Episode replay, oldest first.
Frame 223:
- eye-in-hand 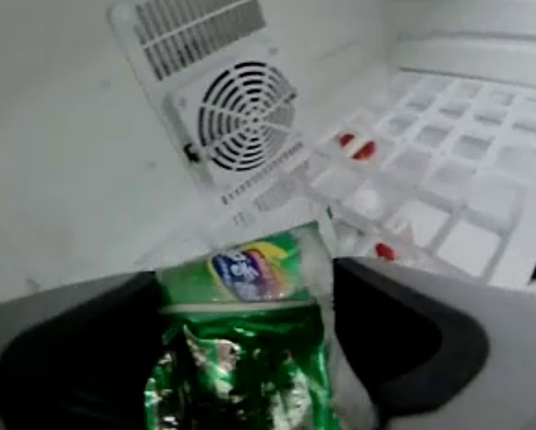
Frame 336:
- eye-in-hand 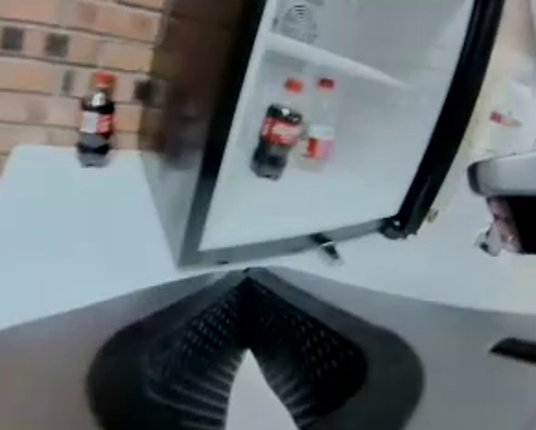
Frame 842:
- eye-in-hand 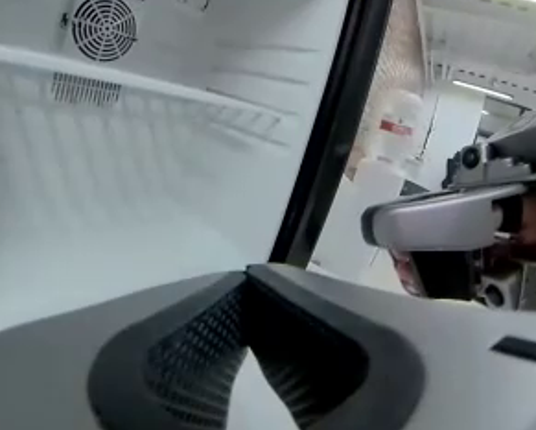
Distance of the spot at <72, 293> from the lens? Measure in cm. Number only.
23
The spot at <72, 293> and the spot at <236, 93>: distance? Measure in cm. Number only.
31
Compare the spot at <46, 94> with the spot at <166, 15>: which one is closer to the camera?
spot at <46, 94>
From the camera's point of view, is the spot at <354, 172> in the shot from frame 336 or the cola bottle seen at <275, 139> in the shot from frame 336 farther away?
spot at <354, 172> in the shot from frame 336
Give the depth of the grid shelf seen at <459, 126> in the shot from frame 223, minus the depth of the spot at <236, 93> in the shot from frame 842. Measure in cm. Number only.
-11
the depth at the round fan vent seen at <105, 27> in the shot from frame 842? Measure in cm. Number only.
23
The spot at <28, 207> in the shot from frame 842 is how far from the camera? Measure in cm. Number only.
27
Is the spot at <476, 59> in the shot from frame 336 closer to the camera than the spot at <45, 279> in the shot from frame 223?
no
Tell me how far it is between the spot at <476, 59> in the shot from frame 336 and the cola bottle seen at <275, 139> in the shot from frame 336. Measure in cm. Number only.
36
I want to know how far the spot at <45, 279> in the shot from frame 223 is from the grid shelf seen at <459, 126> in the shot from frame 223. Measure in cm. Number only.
35
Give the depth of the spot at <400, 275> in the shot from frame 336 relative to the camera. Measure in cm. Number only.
43
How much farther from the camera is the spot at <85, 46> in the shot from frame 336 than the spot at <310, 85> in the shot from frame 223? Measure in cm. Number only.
14
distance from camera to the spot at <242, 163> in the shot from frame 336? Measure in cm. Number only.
47
